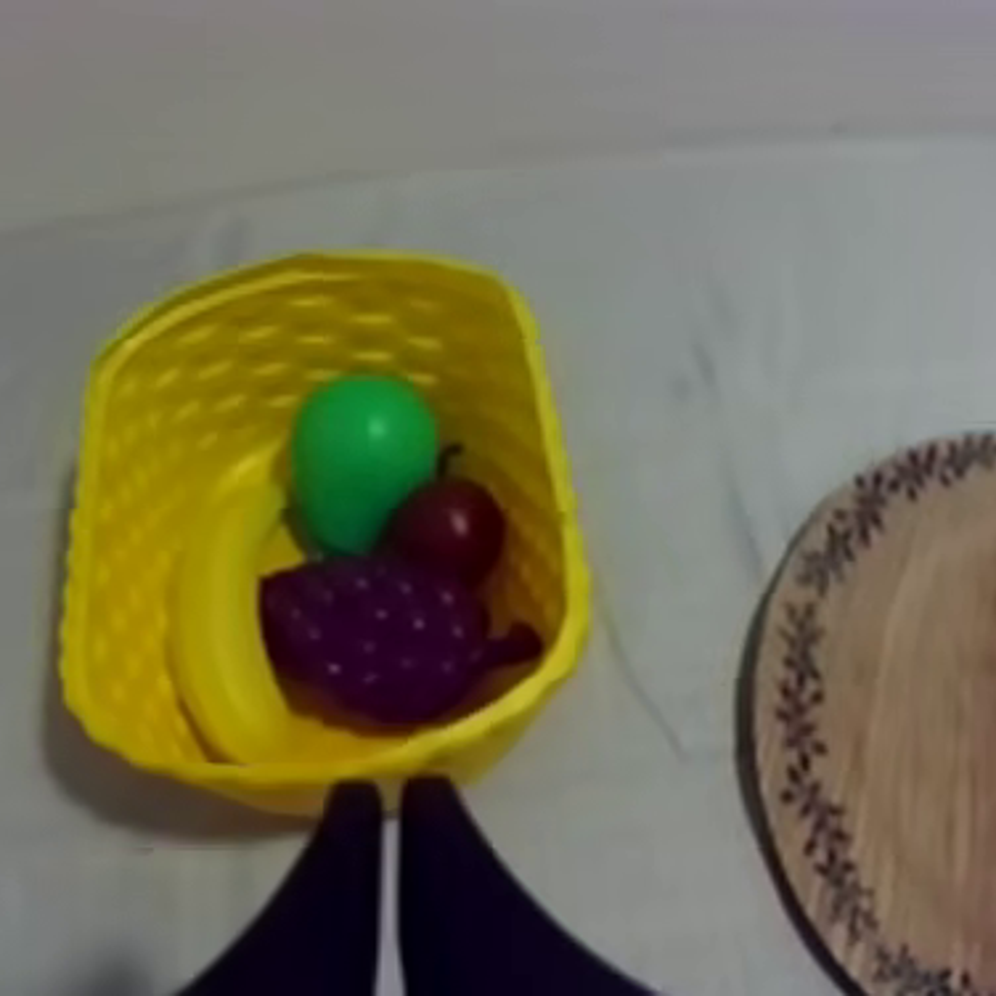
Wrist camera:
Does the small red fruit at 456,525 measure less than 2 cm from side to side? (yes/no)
No.
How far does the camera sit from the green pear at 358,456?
44.4 cm.
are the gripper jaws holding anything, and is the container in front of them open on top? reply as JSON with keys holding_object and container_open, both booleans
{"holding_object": false, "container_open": true}
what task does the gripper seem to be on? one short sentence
It looks like it's putting toy fruit into a basket or taking it out.
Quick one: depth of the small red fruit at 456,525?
43.0 cm.
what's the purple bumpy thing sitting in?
the yellow basket
